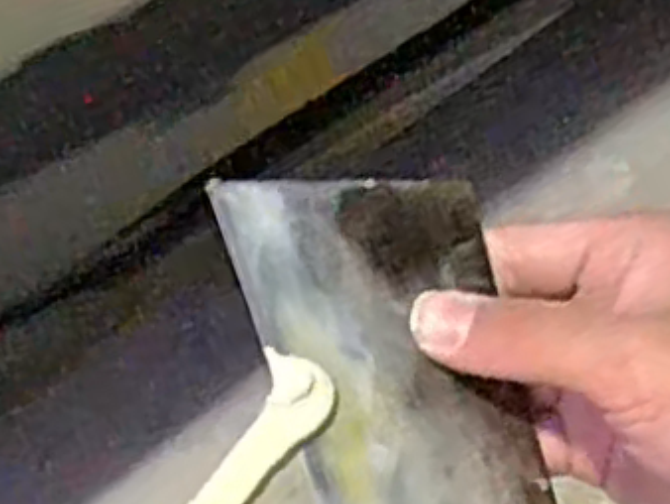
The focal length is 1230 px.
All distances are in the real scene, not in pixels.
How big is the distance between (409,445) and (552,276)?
0.061m

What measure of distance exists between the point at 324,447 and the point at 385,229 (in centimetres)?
6.0

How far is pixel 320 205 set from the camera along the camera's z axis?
0.317m

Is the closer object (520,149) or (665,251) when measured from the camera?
(665,251)

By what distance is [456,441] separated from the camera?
1.086ft

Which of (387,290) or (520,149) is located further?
(520,149)

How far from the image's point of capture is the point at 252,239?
306 mm

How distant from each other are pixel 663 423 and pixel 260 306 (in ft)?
0.334

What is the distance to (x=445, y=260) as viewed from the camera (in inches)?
13.15

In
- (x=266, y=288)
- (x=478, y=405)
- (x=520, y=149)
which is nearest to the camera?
(x=266, y=288)

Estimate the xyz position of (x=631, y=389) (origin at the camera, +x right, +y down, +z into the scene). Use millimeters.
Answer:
(72, 33, 294)

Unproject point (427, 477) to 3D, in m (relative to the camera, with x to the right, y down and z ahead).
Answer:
(0.025, 0.060, 0.324)

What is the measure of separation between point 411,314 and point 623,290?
0.188 feet

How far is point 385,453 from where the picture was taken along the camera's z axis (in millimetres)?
318

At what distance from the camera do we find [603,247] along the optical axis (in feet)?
1.087

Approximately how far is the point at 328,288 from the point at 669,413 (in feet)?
0.296

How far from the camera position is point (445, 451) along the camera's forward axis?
0.329 m

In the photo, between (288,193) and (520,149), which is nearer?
(288,193)

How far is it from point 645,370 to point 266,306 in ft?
0.308

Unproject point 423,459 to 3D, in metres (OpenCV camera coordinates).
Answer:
(0.023, 0.055, 0.324)

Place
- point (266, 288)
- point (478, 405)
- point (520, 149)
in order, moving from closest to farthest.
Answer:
point (266, 288) → point (478, 405) → point (520, 149)

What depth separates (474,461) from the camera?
33.4cm

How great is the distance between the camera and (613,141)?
937 millimetres
